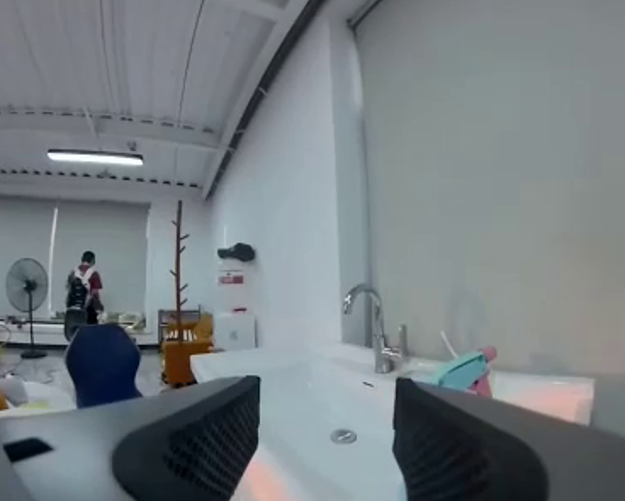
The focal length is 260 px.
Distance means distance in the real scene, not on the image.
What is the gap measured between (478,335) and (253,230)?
1.731 meters

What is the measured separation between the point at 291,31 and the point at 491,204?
191.6 centimetres

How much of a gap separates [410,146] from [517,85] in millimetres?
427

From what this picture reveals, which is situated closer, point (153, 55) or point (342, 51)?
point (342, 51)

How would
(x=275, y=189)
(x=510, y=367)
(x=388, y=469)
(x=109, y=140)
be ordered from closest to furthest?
(x=388, y=469)
(x=510, y=367)
(x=275, y=189)
(x=109, y=140)

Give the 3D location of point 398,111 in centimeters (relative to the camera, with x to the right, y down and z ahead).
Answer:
(34.8, -58.1, 95.5)

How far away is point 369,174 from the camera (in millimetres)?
1094

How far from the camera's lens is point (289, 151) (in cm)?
148.5

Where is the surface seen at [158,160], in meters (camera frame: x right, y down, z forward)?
(-2.360, -1.375, 3.542)

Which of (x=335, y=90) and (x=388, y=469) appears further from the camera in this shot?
(x=335, y=90)

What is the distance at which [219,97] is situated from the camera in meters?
2.376

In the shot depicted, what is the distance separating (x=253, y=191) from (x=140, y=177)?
128.02 inches

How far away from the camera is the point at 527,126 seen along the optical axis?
528 mm

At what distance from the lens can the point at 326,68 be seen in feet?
3.774

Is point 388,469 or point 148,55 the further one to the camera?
point 148,55

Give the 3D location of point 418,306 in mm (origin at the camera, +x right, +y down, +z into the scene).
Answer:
(363, 193, 823)

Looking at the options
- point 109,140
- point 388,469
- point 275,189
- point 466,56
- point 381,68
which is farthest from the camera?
point 109,140

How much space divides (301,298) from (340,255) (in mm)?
363

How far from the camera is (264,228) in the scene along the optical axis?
5.902 feet

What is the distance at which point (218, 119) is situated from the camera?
9.042ft

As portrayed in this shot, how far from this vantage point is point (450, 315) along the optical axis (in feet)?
2.344

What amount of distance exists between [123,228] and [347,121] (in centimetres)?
440.1

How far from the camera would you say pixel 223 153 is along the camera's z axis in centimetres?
307.2
